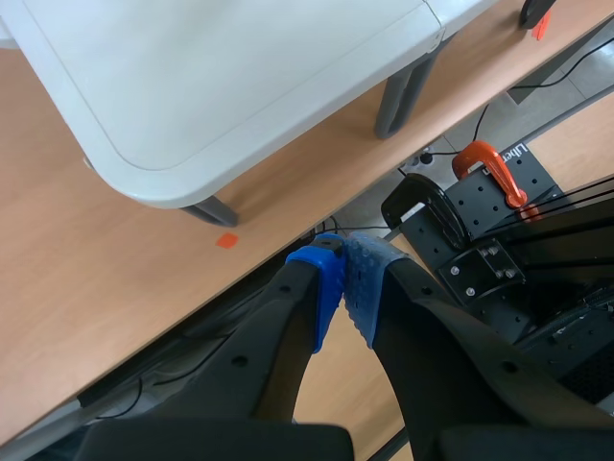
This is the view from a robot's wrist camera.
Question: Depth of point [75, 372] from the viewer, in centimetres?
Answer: 48.5 cm

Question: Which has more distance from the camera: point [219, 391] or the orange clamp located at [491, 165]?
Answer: The orange clamp located at [491, 165]

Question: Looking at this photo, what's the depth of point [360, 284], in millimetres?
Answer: 122 mm

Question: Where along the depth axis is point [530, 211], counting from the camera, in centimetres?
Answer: 39.7 cm

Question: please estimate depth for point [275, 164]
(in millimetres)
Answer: 497 mm

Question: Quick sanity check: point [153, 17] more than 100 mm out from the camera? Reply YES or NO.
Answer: YES

